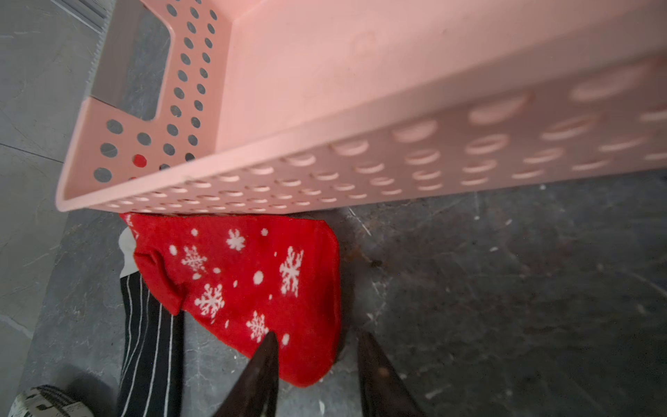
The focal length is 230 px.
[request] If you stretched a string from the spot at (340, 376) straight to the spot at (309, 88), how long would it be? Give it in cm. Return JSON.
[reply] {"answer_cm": 16.1}
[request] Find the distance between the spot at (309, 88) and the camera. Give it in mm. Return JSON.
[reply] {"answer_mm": 160}
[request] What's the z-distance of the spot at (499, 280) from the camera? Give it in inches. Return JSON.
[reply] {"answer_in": 3.6}
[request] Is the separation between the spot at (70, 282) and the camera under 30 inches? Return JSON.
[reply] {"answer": true}
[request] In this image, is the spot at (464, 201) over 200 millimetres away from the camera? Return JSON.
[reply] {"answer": false}
